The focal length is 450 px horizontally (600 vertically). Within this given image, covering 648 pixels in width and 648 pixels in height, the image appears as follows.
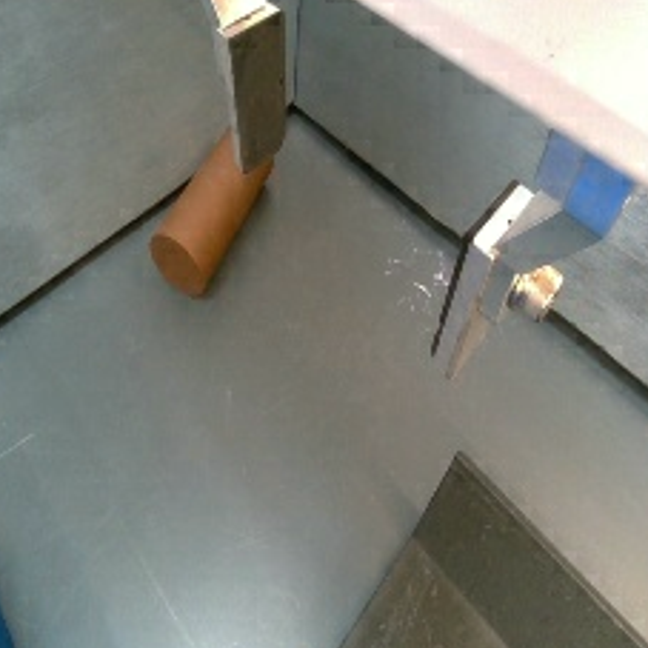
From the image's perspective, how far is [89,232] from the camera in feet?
1.004

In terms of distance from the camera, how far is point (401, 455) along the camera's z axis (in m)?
0.249

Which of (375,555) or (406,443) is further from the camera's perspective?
(406,443)

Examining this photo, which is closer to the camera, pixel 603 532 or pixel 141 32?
pixel 603 532

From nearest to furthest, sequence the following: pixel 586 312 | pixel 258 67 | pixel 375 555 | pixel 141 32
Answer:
1. pixel 258 67
2. pixel 375 555
3. pixel 586 312
4. pixel 141 32

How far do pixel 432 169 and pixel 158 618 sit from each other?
0.273 m

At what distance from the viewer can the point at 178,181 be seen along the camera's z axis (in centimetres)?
33.8

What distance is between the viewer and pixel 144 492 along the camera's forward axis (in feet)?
0.776

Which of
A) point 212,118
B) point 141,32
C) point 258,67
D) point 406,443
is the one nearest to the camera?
point 258,67

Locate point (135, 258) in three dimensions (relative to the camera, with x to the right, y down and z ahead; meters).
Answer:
(-0.134, -0.035, 0.314)

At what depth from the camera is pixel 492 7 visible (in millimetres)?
70

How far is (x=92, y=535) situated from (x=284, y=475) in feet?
0.329

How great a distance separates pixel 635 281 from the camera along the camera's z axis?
266 millimetres

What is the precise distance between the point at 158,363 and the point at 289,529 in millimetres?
113

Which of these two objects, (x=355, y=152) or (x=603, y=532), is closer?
(x=603, y=532)

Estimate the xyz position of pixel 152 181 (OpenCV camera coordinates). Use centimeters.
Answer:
(-12.7, -7.9, 32.8)

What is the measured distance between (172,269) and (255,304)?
0.055 m

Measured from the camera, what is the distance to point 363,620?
0.669 ft

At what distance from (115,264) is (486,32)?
0.296 meters

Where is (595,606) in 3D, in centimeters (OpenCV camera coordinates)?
(11.0, 8.6, 18.2)

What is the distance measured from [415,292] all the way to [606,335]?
0.117 meters

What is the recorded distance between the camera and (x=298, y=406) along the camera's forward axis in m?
0.262

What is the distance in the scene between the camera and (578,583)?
0.185 m
